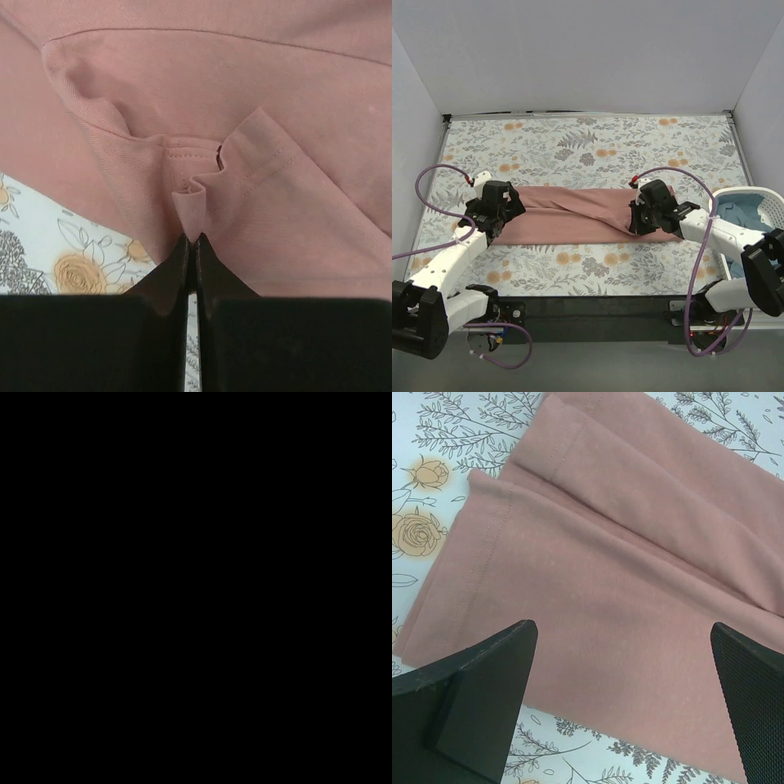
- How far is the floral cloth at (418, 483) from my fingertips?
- 16.0 centimetres
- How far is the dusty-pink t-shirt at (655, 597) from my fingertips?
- 8.0 centimetres
